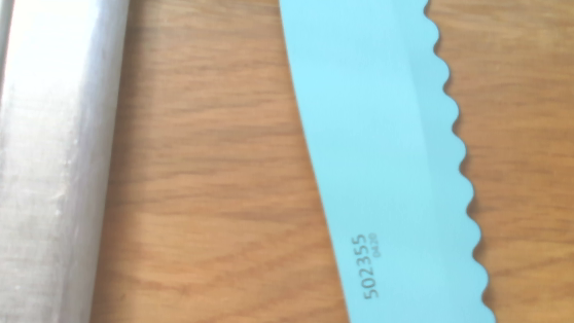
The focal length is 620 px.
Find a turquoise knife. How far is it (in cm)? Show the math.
Location: (379, 114)
Edges: (324, 209), (468, 181)
Apparent size = √((468 − 324)² + (209 − 181)²) = 147 px
Physical size ≈ 3.5 cm
Depth = focal length × physical size / apparent size = 620 × 3.5 / 147 = 14.8 cm
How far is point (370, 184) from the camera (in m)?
0.146
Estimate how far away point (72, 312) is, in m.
0.134
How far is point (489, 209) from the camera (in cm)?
14.9
